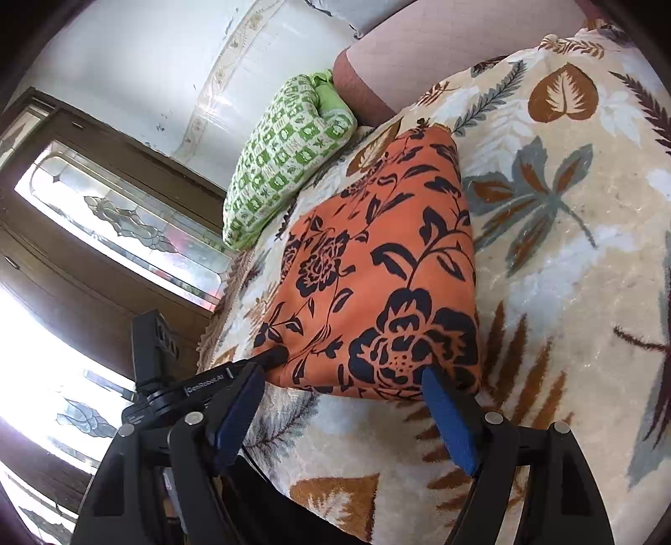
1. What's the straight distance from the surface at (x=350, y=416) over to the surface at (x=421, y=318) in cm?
11.8
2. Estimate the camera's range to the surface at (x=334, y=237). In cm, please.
26.1
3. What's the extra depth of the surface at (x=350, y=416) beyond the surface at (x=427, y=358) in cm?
7.6
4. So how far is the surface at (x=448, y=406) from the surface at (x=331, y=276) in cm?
16.6
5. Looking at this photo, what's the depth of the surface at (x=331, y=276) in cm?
23.1
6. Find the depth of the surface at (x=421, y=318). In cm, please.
13.5
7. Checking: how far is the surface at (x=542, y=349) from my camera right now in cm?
11.1
